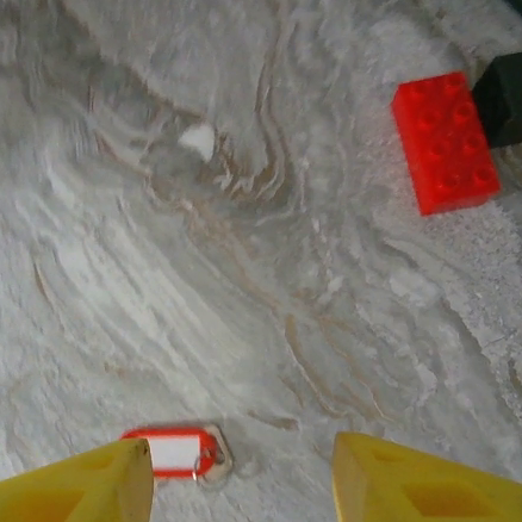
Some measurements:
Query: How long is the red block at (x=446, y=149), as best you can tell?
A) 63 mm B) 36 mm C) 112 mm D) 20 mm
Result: A
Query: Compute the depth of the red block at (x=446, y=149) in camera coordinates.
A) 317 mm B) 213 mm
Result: B
